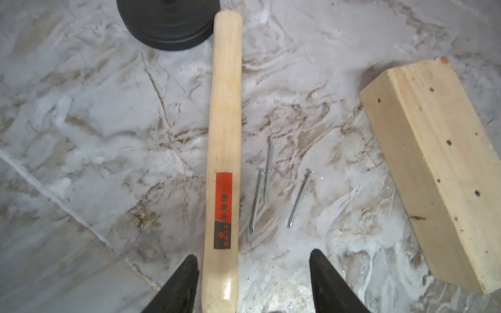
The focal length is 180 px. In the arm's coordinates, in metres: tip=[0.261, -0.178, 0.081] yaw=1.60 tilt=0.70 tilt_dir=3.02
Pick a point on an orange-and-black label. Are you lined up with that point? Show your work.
Orange-and-black label: pixel (223, 177)
Where the gripper would land if it went straight down: (239, 242)
Error right in the image ≈ -0.015 m
Error up in the image ≈ 0.050 m
Image right, in the arm's axes = (cos(yaw), sin(yaw)) = (cos(1.60), sin(1.60)) = (-0.029, 1.000)
Image up, in the arm's axes = (-sin(yaw), cos(yaw)) = (-1.000, -0.029)
Move = error right * image right + error up * image up = -0.015 * (-0.029, 1.000) + 0.050 * (-1.000, -0.029) = (-0.050, -0.016) m
Target = tip + move = (0.261, -0.178) + (-0.050, -0.016) = (0.211, -0.194) m
Distance to move = sqrt((-0.050)^2 + (-0.016)^2) = 0.052 m
Lined up (within 0.02 m)? 0.052 >= 0.02, so no
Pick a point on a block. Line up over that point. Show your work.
Block: pixel (441, 155)
Where the gripper would land if it went straight down: (239, 242)
Error right in the image ≈ 0.183 m
Error up in the image ≈ 0.069 m
Image right, in the arm's axes = (cos(yaw), sin(yaw)) = (cos(1.60), sin(1.60)) = (-0.029, 1.000)
Image up, in the arm's axes = (-sin(yaw), cos(yaw)) = (-1.000, -0.029)
Move = error right * image right + error up * image up = 0.183 * (-0.029, 1.000) + 0.069 * (-1.000, -0.029) = (-0.074, 0.181) m
Target = tip + move = (0.261, -0.178) + (-0.074, 0.181) = (0.187, 0.003) m
Distance to move = sqrt((-0.074)^2 + 0.181^2) = 0.196 m
Already lined up (within 0.02 m)? 0.196 >= 0.02, so no
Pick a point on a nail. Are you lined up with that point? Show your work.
Nail: pixel (312, 173)
Where the gripper would land if it went straight down: (239, 242)
Error right in the image ≈ 0.076 m
Error up in the image ≈ 0.058 m
Image right, in the arm's axes = (cos(yaw), sin(yaw)) = (cos(1.60), sin(1.60)) = (-0.029, 1.000)
Image up, in the arm's axes = (-sin(yaw), cos(yaw)) = (-1.000, -0.029)
Move = error right * image right + error up * image up = 0.076 * (-0.029, 1.000) + 0.058 * (-1.000, -0.029) = (-0.060, 0.074) m
Target = tip + move = (0.261, -0.178) + (-0.060, 0.074) = (0.201, -0.104) m
Distance to move = sqrt((-0.060)^2 + 0.074^2) = 0.095 m
Lined up (within 0.02 m)? 0.095 >= 0.02, so no
